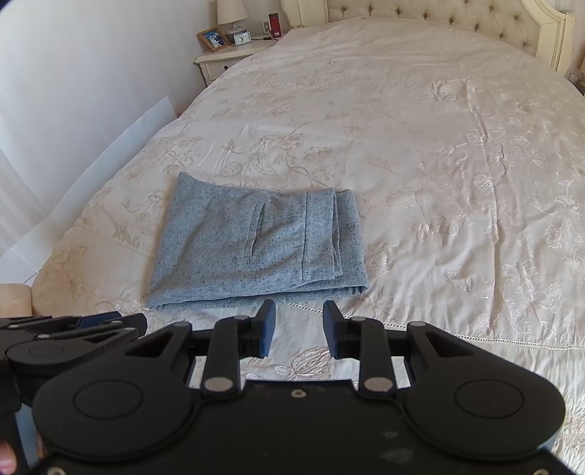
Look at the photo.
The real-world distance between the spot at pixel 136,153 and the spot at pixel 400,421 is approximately 1703 mm.
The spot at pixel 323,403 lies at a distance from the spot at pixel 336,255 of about 329 mm.
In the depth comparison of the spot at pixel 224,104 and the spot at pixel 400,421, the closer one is the spot at pixel 400,421.
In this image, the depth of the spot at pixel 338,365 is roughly 322 mm.
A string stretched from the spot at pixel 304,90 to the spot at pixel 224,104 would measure 251 mm.
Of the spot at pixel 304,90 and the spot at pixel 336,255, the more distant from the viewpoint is the spot at pixel 304,90.
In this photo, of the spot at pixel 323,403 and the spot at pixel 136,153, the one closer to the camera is the spot at pixel 323,403.
